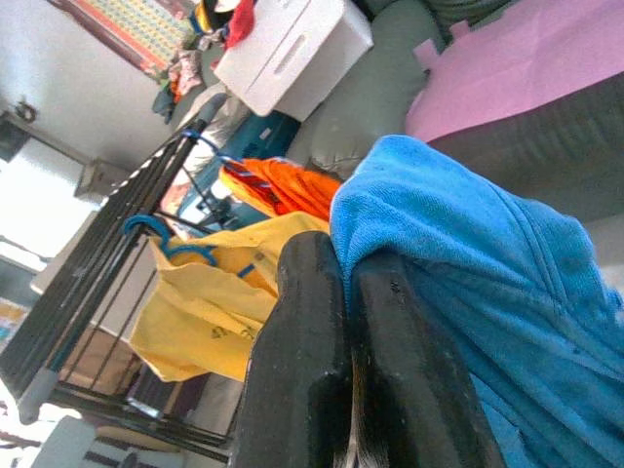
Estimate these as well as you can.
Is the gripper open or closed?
The gripper appears to be closed on the fabric.
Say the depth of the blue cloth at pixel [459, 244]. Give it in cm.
I'd say 9.8 centimeters.
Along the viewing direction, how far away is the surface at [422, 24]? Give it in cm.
The surface at [422, 24] sits about 103.5 centimeters away.
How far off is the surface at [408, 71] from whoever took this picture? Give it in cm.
That's 95.8 centimeters.
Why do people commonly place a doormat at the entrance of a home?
People place a doormat there so that dirt and moisture can be wiped from shoes before entering.
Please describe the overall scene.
The view is tilted and shows an indoor room with a dark rack on the left, from which yellow and orange garments hang. A dark gripper in the foreground meets a blue cloth. Behind it are a greyish-green sofa with a pink covering and a white box.
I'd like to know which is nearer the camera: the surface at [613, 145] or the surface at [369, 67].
The surface at [613, 145], I think.
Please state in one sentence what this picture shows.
The picture shows a dark gripper at a blue cloth in a cluttered room, with other garments hanging from a black rack nearby.
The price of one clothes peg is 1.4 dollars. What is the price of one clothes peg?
1.4 dollars
